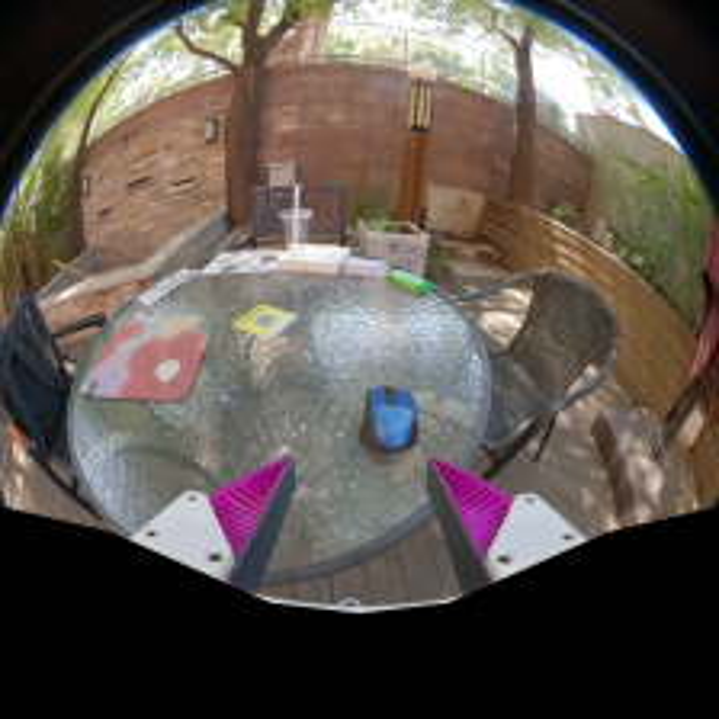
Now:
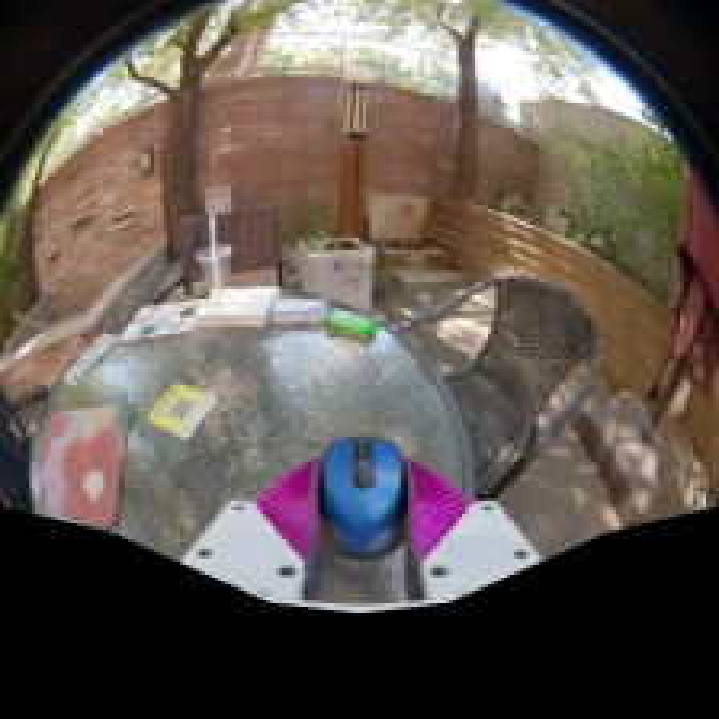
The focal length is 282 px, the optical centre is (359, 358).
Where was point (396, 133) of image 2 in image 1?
[457, 130]
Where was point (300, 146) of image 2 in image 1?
[363, 132]
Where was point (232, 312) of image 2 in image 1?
[311, 260]
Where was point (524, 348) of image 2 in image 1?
[553, 337]
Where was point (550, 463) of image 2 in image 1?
[565, 460]
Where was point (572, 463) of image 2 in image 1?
[586, 465]
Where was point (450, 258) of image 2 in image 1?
[501, 256]
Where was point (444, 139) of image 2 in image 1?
[502, 141]
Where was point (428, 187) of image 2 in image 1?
[485, 186]
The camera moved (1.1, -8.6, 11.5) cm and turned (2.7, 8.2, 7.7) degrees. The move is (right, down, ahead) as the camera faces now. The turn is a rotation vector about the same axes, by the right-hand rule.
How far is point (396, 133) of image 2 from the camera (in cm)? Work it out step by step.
Same point in image 1: (457, 130)
Lens distortion: too large to triangulate
Estimated depth ~ 269.5 cm
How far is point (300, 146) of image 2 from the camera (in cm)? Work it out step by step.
Same point in image 1: (363, 132)
Lens distortion: too large to triangulate
Estimated depth ~ 249.4 cm
